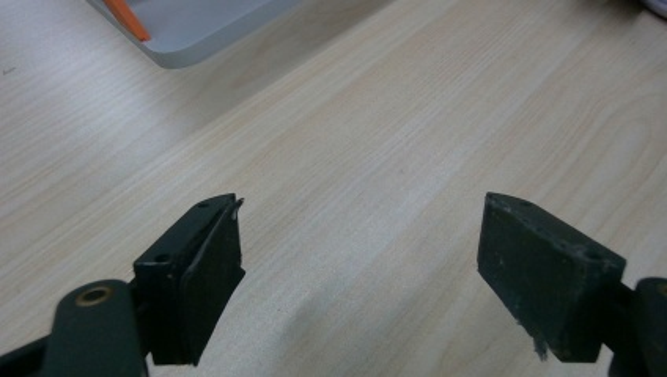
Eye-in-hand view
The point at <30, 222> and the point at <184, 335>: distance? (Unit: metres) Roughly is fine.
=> Around 0.16 metres
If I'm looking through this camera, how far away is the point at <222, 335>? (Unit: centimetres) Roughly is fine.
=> Around 13 centimetres
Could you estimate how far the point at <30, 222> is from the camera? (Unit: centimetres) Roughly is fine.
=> Around 17 centimetres
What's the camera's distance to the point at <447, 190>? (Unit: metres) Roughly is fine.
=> Around 0.15 metres
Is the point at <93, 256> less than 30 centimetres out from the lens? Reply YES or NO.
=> YES
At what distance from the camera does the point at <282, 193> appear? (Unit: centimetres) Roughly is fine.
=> Around 16 centimetres
